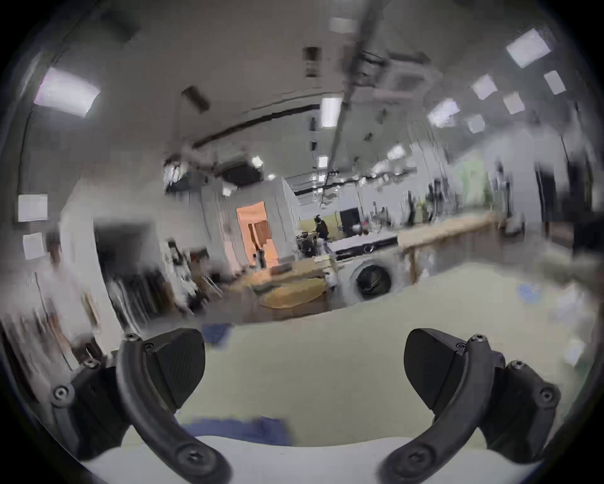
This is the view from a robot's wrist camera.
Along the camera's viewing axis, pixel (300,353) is 0.69 metres out.
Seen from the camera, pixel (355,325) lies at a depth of 0.79 metres.
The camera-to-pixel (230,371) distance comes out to 0.61 metres.
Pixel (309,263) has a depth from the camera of 1.76 metres.
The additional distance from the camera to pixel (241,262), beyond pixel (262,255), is 2.85 metres.
